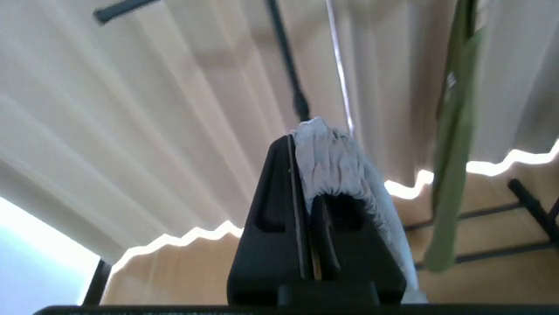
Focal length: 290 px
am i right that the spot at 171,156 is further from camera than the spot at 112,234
no
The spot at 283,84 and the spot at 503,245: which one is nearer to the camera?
the spot at 283,84
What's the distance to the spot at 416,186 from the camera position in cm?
116.8 centimetres
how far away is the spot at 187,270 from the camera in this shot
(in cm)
130.6 centimetres
